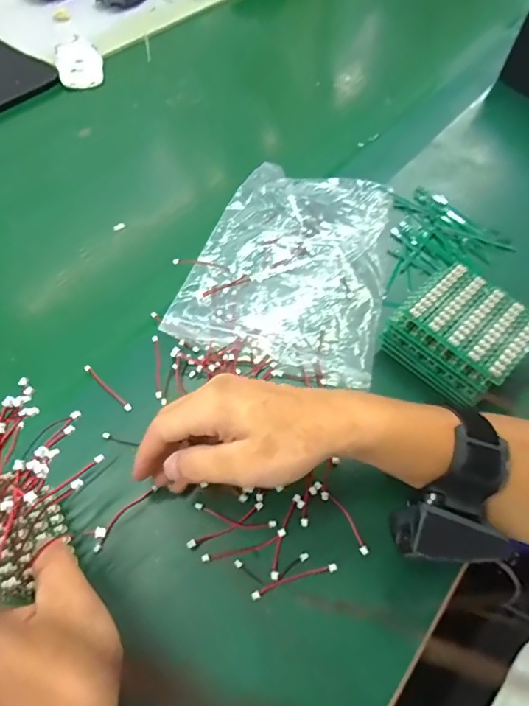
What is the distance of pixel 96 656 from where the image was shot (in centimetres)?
23.0

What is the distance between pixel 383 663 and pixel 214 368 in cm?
23.2

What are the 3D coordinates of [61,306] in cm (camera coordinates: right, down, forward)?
(-31.5, -7.3, 73.6)

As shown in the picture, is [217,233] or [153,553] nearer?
[153,553]

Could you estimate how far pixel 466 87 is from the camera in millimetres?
618

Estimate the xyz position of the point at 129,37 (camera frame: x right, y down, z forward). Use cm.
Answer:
(-20.5, -47.8, 71.9)

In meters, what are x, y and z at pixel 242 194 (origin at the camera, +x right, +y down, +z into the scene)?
(-0.023, -0.164, 0.492)

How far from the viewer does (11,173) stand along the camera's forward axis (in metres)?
0.649

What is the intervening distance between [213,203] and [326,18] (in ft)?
2.144

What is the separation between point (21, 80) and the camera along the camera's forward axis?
62.5 centimetres

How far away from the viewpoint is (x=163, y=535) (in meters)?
0.316

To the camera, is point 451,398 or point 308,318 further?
point 308,318

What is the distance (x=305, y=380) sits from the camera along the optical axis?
1.264 feet

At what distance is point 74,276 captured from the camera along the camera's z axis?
722 millimetres

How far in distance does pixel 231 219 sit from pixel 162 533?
30.0cm

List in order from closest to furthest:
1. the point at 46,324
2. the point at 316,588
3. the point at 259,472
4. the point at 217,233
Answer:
the point at 259,472
the point at 316,588
the point at 217,233
the point at 46,324

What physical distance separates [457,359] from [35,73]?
0.651 m

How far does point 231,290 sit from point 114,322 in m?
0.393

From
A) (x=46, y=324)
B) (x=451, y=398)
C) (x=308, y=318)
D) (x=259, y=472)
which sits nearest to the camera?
(x=259, y=472)

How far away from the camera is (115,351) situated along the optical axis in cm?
77.2

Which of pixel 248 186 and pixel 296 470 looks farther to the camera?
pixel 248 186

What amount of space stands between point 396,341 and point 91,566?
0.906 ft

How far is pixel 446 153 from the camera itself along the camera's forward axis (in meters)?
0.576
